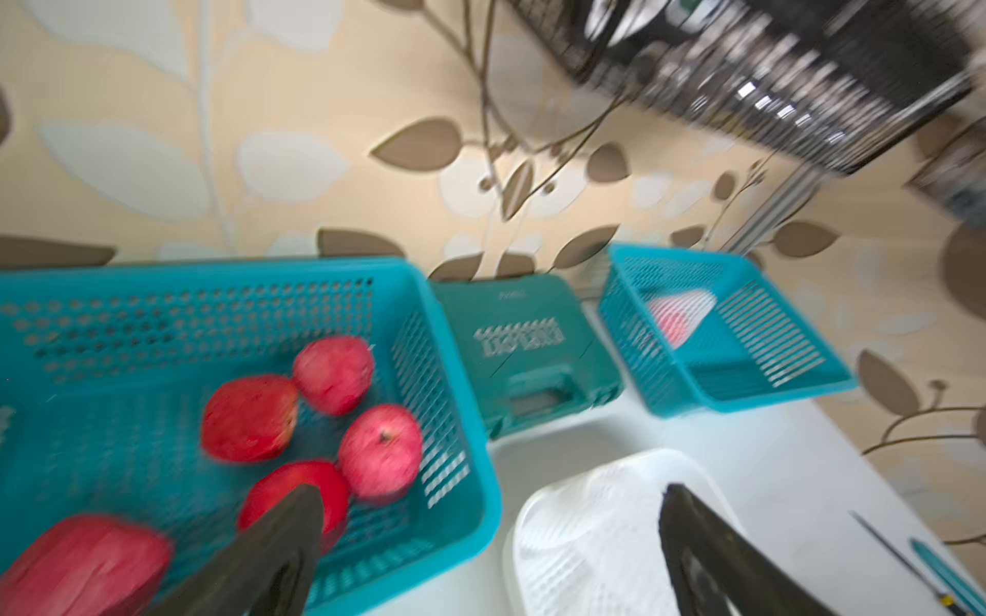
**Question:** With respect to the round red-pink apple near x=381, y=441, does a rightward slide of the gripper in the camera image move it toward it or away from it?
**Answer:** away from it

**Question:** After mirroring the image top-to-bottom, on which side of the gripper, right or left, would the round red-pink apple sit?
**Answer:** left

